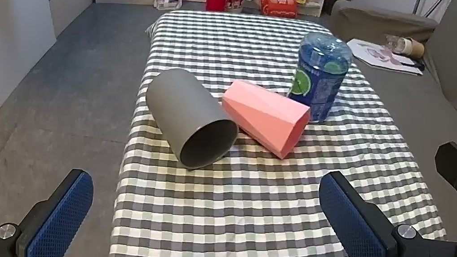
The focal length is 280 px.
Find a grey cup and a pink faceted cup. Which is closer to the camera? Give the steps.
Grey cup: at (191, 120), depth ~ 26.5 cm
Pink faceted cup: at (265, 110), depth ~ 30.1 cm
Compare the depths: 26.5 < 30.1
Answer: grey cup
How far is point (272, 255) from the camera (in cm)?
22.4
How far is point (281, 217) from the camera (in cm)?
25.7
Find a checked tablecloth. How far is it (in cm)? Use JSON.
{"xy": [237, 228], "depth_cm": 24.6}
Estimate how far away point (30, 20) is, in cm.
116.9
